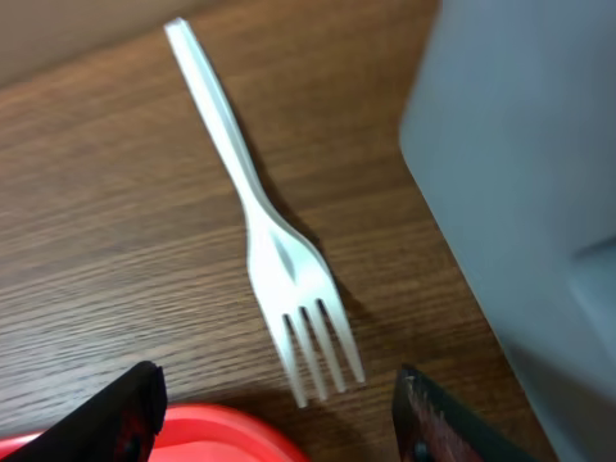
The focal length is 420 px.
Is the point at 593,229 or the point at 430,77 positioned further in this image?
the point at 430,77

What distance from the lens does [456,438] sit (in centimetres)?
6.5

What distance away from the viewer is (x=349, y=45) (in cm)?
17.1

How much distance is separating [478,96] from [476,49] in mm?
10

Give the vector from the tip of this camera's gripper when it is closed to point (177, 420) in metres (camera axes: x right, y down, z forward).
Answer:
(-0.033, 0.025, 0.033)

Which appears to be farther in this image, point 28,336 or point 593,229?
point 28,336

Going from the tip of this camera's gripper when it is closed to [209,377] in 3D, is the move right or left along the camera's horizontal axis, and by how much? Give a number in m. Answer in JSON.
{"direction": "left", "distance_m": 0.027}

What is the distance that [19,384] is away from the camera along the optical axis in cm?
15.1

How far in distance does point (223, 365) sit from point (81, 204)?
0.297 feet

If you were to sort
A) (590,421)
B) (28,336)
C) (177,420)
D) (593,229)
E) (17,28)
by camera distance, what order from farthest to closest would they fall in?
(17,28), (28,336), (177,420), (590,421), (593,229)

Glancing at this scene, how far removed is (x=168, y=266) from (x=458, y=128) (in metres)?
0.111

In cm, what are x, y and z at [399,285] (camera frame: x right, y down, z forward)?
(3.1, 1.9, 14.6)

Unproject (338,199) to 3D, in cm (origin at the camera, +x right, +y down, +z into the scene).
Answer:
(1.1, -1.2, 15.6)

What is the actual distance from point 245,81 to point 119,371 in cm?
12.5

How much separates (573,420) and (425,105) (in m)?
0.092

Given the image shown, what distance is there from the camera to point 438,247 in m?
0.148

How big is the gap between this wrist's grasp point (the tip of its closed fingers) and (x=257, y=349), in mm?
52

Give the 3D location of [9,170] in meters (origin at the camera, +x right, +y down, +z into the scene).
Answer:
(-0.134, -0.028, 0.176)

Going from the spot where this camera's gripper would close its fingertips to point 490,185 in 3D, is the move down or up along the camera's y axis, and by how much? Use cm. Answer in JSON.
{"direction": "up", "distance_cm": 4.6}

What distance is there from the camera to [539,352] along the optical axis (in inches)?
4.48

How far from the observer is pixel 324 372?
0.464 feet

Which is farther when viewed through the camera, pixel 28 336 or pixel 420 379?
pixel 28 336

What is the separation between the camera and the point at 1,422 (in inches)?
5.85

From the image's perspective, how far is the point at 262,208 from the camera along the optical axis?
0.512 ft

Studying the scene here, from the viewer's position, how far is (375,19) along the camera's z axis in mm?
172

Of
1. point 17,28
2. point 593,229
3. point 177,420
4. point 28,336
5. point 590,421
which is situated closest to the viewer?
point 593,229
